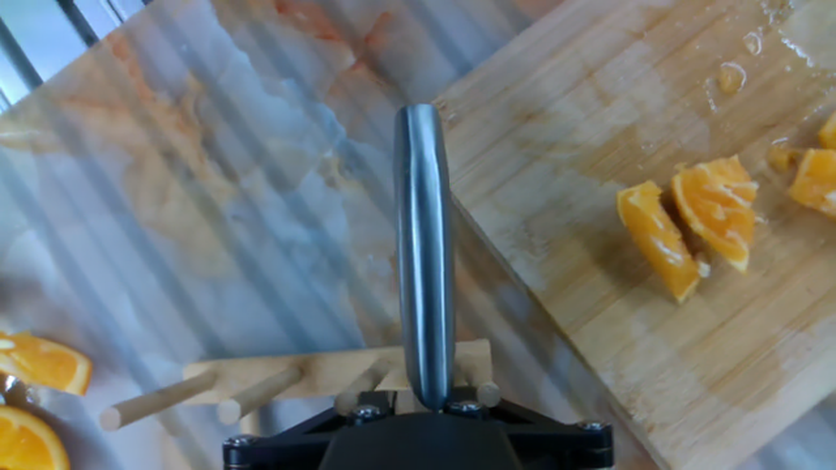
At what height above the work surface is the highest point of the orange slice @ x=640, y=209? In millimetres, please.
37
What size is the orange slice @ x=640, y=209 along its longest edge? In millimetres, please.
59
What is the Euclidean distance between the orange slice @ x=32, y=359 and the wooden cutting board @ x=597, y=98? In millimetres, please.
309
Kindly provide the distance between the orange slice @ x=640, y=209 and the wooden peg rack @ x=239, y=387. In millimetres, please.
213
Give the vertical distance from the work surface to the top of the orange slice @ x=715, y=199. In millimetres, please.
42
